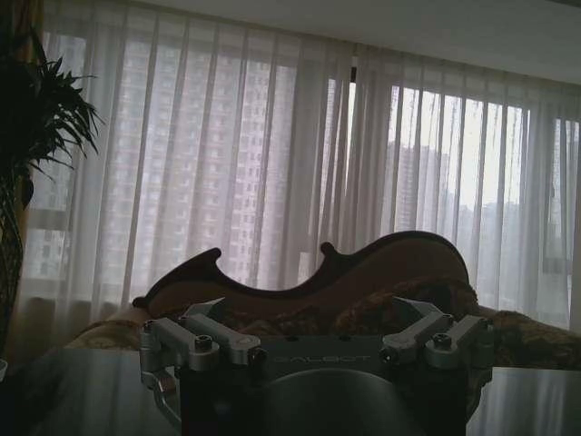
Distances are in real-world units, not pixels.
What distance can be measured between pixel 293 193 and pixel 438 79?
4.436ft

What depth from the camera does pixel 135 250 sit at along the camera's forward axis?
213.8cm

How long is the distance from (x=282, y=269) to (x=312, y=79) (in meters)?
1.26

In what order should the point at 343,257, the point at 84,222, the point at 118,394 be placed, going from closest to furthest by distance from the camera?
the point at 118,394, the point at 343,257, the point at 84,222

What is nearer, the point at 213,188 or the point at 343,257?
the point at 343,257

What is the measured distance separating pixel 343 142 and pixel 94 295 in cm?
182.0

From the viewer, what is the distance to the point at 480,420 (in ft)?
1.26

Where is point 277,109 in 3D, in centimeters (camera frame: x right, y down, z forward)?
(-8.8, -72.3, 231.4)

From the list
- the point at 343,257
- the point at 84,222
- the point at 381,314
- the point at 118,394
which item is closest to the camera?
the point at 118,394

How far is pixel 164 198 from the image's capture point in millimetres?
2176

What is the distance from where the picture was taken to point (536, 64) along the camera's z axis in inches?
87.96

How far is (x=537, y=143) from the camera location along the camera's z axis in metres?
2.65

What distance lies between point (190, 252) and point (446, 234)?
1726mm

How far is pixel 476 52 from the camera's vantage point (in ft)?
7.13

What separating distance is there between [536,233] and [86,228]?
3.08m

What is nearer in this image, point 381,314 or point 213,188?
point 381,314

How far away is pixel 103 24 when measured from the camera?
2153 mm

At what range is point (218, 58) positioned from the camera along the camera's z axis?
7.414 ft

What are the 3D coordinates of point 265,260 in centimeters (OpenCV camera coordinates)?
(-16.1, 24.8, 226.6)

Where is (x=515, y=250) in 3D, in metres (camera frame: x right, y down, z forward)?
(1.636, 0.213, 2.580)

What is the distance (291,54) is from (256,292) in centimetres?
157.8

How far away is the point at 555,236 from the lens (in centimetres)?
264.4

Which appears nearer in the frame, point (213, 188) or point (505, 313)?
point (505, 313)
